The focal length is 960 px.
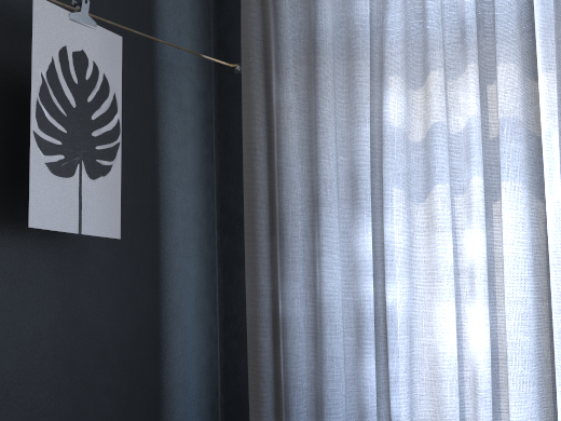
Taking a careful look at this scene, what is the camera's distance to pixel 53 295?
2.48 meters

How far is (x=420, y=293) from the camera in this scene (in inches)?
114

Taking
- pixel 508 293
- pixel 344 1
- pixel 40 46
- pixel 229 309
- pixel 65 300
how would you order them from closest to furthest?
pixel 40 46 < pixel 65 300 < pixel 508 293 < pixel 344 1 < pixel 229 309

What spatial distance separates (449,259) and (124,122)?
1064 mm

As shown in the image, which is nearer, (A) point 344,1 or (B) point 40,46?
(B) point 40,46

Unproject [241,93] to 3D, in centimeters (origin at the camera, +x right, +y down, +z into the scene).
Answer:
(-14, -41, 338)

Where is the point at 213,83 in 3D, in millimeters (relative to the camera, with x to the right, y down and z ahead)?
(-242, -454, 3423)

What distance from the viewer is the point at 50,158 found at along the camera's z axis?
2322mm

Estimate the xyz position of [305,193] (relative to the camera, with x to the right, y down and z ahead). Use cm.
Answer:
(8, -5, 306)

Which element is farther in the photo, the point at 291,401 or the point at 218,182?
the point at 218,182

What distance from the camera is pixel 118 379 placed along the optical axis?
108 inches

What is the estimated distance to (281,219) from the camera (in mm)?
3135

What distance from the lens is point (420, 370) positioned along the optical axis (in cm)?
287

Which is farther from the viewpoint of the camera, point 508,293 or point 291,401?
point 291,401

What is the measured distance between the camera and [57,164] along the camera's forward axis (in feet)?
7.71

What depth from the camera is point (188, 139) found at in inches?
127

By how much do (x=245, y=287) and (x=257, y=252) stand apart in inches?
9.5

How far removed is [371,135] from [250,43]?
0.53 meters

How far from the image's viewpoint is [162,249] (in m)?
3.02

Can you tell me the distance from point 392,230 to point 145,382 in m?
0.89

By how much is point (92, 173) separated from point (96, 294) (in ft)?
1.24

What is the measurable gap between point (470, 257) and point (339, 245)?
41 cm

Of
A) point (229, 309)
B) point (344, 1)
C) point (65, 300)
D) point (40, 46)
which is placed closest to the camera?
point (40, 46)
